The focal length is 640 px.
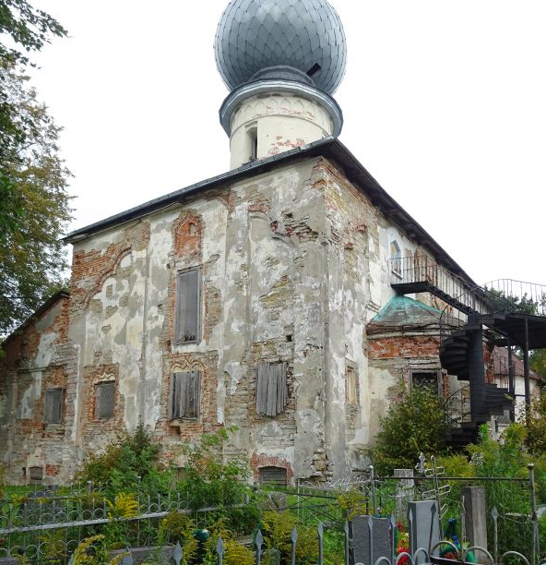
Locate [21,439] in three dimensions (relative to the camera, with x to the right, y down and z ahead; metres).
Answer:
(-7.81, 4.88, 20.05)

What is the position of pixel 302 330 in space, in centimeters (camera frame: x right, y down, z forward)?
(66, 109, 1456)

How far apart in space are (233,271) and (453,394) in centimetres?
616

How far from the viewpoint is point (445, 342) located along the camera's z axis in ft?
50.0

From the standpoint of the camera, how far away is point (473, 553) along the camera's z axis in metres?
7.40

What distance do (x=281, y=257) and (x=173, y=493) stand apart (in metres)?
8.62

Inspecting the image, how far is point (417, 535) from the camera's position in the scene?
4.06m

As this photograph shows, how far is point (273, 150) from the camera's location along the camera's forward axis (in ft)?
64.4

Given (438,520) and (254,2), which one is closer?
(438,520)

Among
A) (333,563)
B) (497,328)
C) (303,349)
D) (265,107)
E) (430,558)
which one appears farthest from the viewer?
(265,107)

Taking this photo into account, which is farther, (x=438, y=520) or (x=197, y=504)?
(x=197, y=504)

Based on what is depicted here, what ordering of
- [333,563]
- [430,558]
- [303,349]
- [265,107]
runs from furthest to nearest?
[265,107]
[303,349]
[333,563]
[430,558]

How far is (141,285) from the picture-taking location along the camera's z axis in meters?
18.3

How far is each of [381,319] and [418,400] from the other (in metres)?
2.39

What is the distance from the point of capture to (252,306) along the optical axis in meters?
15.6

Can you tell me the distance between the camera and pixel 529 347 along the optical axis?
20.1 meters

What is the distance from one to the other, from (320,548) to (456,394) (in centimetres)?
1299

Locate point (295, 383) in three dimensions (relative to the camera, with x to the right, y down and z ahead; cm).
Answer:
(50, 225, 1437)

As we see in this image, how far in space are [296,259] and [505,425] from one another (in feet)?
21.5

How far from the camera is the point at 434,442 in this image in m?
14.5

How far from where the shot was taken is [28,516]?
5.94m

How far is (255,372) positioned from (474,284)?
13030mm

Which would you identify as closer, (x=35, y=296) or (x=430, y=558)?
(x=430, y=558)
